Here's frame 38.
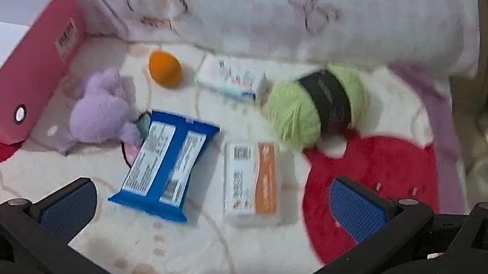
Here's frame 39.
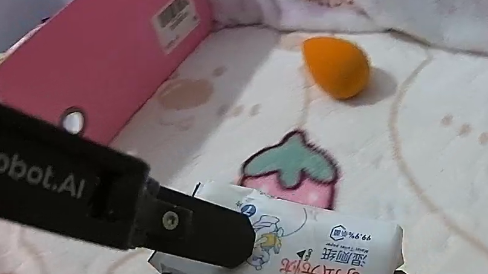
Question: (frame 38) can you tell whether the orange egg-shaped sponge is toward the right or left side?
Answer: left

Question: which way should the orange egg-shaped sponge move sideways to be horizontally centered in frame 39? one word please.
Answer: left

